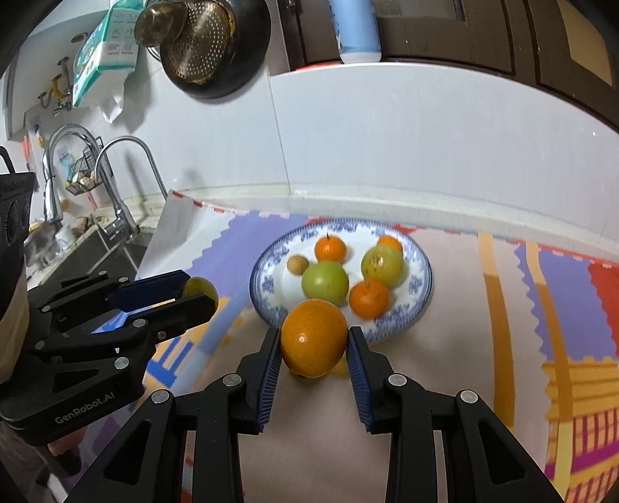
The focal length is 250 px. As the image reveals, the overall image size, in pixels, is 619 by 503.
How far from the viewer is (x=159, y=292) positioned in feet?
0.461

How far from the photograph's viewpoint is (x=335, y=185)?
383mm

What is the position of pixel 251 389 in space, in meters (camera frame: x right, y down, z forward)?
(-0.020, 0.046, 0.071)

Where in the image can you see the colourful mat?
[558, 312]

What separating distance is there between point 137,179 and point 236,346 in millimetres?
632

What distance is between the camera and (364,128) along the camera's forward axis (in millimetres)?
307

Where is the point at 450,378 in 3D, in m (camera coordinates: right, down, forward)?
(0.128, 0.113, 0.174)

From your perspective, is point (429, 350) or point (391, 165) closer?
point (429, 350)

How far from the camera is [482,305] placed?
0.226 meters

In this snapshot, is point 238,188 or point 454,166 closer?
point 454,166

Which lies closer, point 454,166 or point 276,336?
point 276,336

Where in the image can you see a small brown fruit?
(297, 265)

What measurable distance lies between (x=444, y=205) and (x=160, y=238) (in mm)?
493

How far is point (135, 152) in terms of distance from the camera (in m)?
0.505

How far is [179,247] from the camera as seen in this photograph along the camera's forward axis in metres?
0.439

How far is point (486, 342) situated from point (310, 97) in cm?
37.7

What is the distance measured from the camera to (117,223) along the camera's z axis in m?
0.524

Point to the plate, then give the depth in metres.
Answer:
(424, 288), 0.248 metres

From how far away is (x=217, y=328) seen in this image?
26.3cm

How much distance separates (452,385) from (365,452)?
9.7 cm
